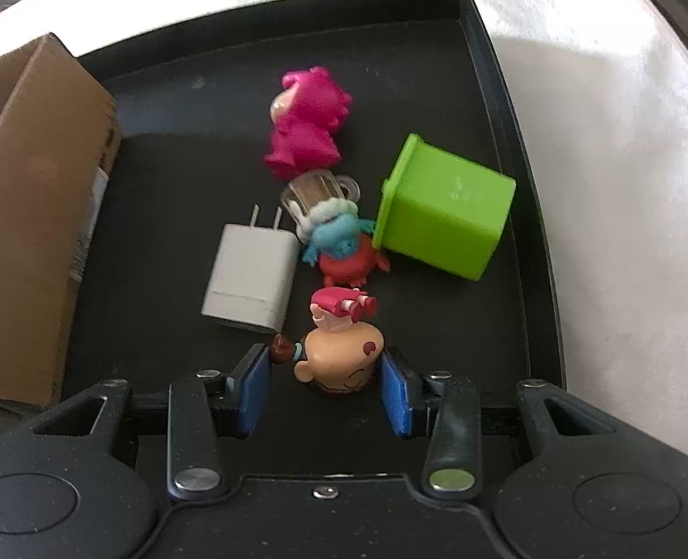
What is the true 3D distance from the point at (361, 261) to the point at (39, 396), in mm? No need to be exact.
It comes to 174 mm.
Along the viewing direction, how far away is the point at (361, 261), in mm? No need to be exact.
Its depth is about 194 mm.
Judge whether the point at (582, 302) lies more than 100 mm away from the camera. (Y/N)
Y
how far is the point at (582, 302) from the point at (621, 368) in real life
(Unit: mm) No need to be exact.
Straight line: 36 mm.
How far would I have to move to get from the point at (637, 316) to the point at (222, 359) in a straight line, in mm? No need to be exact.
Approximately 195 mm.
